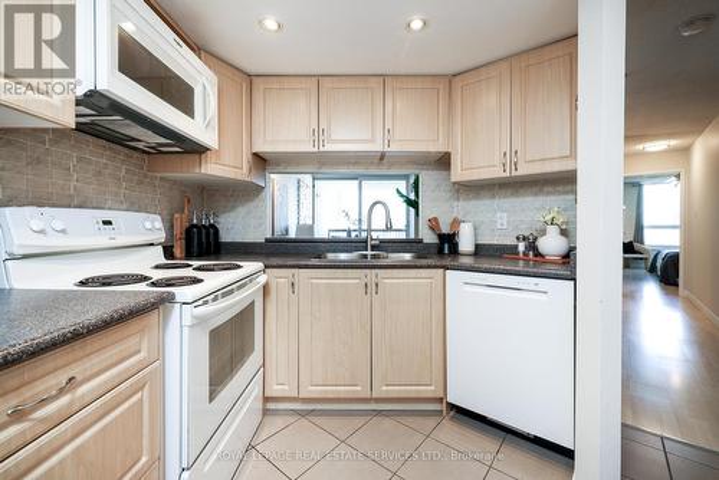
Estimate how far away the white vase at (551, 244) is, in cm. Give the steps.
Opposite edges: (553, 225), (553, 258)
Physical size ≈ 19.7 cm
Size in the image = 258 - 225 = 33 px
Focal length ≈ 310 px
Depth = focal length * physical size / size in the image = 310 * 19.7 / 33 = 185.1 cm
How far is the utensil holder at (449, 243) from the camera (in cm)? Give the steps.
Opposite edges: (447, 232), (447, 254)
Physical size ≈ 16.3 cm
Size in the image = 254 - 232 = 22 px
Depth = focal length * physical size / size in the image = 310 * 16.3 / 22 = 229.7 cm
